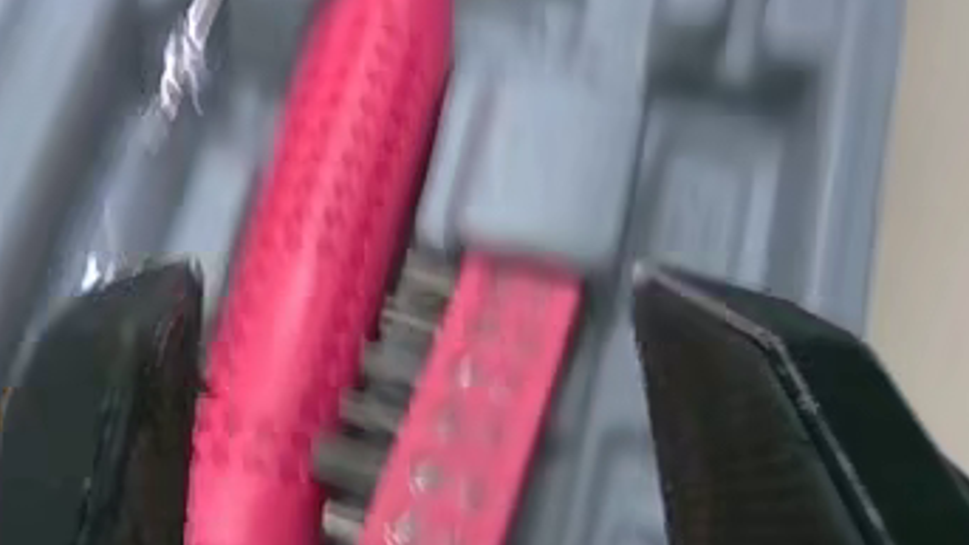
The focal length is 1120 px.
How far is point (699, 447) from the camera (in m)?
0.086
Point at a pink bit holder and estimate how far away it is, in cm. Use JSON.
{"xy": [459, 424], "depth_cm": 14.7}
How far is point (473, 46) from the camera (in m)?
0.178
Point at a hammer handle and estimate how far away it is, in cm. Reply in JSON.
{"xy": [306, 258], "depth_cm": 16.1}
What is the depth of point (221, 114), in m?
0.177
